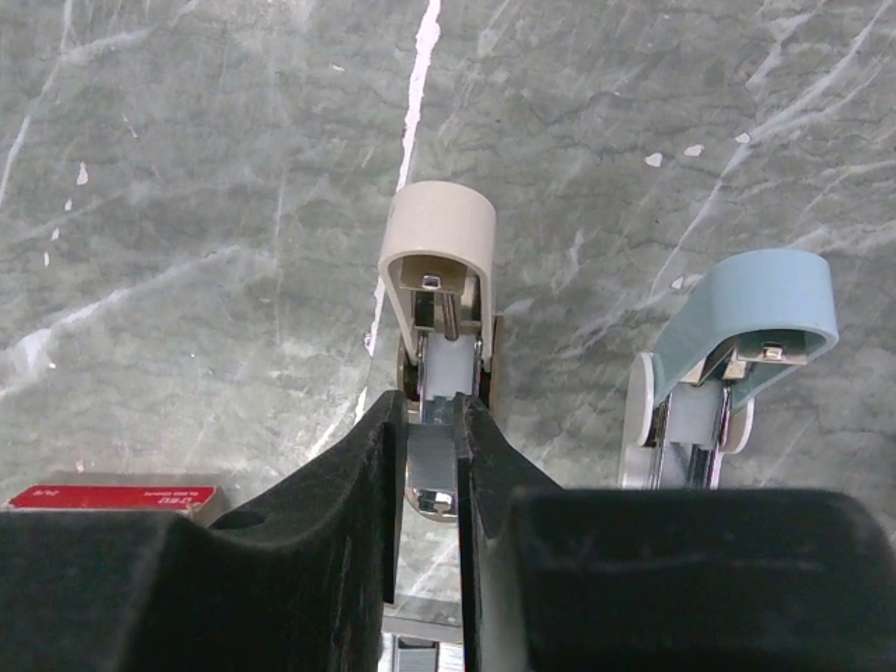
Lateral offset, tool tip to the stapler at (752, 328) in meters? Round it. It's 0.06 m right.
